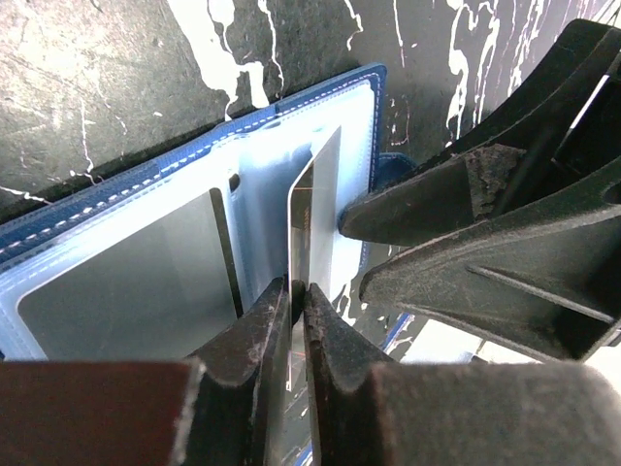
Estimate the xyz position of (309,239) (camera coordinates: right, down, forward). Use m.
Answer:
(-0.001, 0.002, 0.148)

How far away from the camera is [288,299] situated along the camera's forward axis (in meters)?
0.134

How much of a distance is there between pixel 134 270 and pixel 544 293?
0.127 m

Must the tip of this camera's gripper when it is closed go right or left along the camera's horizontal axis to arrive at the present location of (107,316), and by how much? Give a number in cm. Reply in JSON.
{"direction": "left", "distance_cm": 4.7}

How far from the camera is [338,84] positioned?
0.482 feet

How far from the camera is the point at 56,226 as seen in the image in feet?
0.291

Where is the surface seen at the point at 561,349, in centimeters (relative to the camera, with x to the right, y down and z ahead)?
(8.9, 4.2, 15.0)

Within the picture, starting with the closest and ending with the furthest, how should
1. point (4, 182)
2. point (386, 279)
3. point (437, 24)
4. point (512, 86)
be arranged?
1. point (4, 182)
2. point (386, 279)
3. point (437, 24)
4. point (512, 86)

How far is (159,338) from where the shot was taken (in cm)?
12.6

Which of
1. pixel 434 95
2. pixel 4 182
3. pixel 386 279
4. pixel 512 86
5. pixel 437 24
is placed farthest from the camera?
pixel 512 86

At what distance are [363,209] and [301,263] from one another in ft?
0.133

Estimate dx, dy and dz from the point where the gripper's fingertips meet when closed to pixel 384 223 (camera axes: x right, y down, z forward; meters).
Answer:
(0.037, -0.023, 0.026)

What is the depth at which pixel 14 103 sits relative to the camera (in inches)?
3.02

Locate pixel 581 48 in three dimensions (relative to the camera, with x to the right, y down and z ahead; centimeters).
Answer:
(9.9, -6.7, 15.4)

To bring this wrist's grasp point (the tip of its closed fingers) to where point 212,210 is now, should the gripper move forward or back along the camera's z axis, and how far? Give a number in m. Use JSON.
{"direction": "back", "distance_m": 0.026}

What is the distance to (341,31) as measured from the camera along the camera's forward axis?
14.2 centimetres

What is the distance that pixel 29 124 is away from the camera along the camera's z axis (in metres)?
0.080

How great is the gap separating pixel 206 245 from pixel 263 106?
0.045 metres

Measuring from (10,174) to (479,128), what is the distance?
15.9 centimetres

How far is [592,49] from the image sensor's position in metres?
0.149

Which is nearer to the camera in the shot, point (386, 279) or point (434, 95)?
point (386, 279)

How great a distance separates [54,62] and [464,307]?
0.452 ft

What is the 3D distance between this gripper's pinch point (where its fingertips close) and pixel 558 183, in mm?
114

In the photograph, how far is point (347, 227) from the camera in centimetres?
17.4

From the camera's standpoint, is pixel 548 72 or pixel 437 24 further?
pixel 437 24

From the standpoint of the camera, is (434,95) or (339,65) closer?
(339,65)
